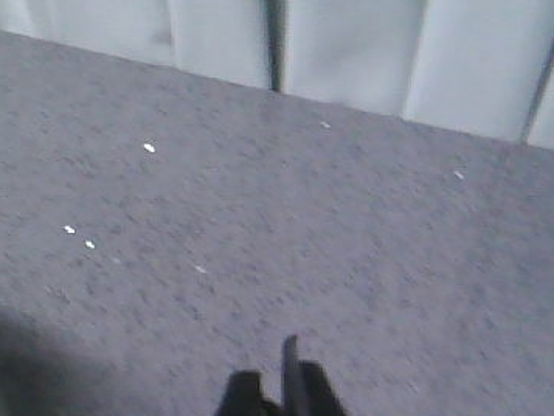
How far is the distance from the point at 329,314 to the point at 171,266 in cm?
10.4

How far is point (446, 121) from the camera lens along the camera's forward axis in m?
0.58

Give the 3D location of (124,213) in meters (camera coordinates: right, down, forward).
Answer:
(-0.102, 0.004, 0.511)

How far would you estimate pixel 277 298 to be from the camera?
1.501 ft

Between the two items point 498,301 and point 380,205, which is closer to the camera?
point 498,301

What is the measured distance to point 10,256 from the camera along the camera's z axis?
0.48 meters

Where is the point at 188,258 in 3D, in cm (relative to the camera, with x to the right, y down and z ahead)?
(-5.6, 3.2, 48.1)

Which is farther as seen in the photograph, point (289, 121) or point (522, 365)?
point (289, 121)

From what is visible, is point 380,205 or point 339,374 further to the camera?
point 380,205

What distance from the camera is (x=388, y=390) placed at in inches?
16.21

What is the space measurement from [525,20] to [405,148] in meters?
0.12

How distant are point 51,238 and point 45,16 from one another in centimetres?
25.4

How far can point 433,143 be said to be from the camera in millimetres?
569

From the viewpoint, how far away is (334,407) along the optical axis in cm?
9.8

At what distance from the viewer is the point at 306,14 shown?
0.56 meters

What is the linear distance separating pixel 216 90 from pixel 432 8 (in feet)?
0.61

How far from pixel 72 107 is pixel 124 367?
25.5cm

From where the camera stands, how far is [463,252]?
19.18 inches

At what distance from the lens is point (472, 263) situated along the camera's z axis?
18.91 inches

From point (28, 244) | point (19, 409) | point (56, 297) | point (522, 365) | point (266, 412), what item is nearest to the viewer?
point (266, 412)

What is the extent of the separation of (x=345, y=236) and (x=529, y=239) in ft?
0.39

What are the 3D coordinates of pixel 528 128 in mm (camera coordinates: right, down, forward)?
(182, -58, 559)

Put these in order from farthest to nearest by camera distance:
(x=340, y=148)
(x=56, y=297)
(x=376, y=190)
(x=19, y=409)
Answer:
(x=340, y=148)
(x=376, y=190)
(x=56, y=297)
(x=19, y=409)
